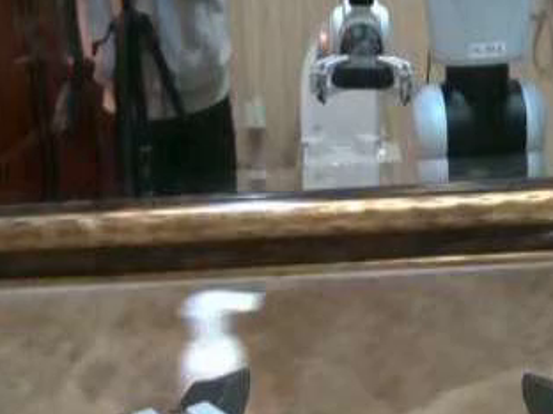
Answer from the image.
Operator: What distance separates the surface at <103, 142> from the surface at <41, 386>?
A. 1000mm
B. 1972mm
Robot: A
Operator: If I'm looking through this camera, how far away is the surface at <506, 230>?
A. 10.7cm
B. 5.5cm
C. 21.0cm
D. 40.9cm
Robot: D
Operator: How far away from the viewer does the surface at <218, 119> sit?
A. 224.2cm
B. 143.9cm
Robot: B
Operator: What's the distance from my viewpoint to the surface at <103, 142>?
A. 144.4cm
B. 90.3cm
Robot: A
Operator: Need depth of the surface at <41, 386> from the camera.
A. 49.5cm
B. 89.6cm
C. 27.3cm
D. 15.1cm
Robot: A
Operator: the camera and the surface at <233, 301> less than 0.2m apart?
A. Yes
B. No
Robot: B
